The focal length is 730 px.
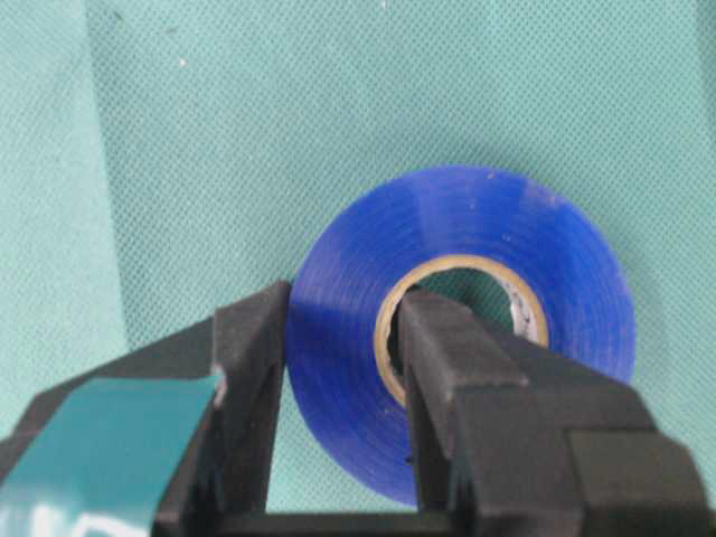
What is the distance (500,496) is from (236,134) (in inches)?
4.52

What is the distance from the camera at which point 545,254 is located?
0.143m

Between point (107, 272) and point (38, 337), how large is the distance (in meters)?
0.022

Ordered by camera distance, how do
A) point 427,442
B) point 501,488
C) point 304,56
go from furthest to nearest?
1. point 304,56
2. point 427,442
3. point 501,488

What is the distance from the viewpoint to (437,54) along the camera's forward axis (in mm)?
168

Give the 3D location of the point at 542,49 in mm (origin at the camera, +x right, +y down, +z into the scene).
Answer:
(44, -53, 169)

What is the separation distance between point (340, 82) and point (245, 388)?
0.277 feet

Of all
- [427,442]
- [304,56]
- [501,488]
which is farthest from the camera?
[304,56]

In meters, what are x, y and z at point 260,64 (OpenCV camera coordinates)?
(-0.021, -0.049, 0.167)

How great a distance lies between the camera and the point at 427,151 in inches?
6.67

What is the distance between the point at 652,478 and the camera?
0.079 metres

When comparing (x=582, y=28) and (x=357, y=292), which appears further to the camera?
(x=582, y=28)

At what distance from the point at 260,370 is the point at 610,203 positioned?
0.314ft

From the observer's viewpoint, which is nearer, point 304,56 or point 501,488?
point 501,488

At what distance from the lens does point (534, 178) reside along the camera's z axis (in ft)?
0.560

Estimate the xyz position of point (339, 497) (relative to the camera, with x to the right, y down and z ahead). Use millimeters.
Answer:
(-3, 52, 174)

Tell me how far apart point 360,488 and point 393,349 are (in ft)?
0.142

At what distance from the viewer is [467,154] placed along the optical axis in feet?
0.557

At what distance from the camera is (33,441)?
0.078m

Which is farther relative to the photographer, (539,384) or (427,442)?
(427,442)

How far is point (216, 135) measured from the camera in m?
0.168

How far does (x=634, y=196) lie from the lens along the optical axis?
172mm

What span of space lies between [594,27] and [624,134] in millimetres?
26
